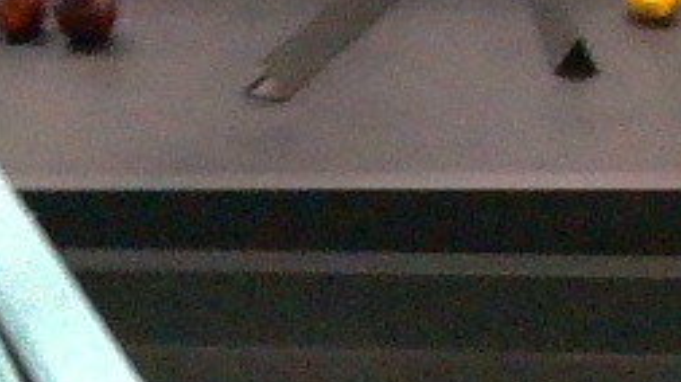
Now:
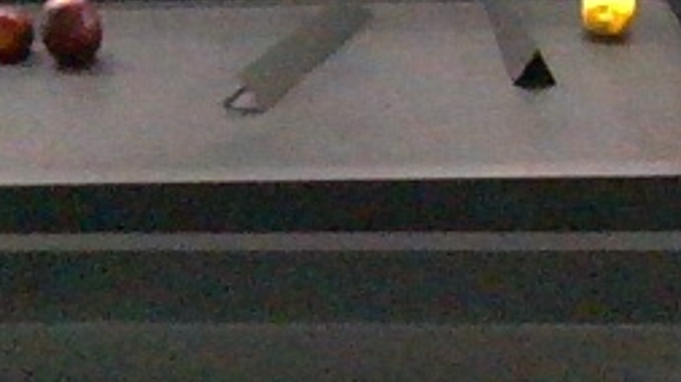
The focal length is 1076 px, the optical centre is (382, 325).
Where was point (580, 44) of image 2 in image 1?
[624, 27]
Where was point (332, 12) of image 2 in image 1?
out of view
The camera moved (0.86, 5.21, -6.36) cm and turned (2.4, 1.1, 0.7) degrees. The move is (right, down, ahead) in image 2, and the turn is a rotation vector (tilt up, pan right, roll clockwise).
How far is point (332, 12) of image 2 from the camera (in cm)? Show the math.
Match in image 1: out of view, so can't triangulate
Estimated depth ≈ 139.2 cm
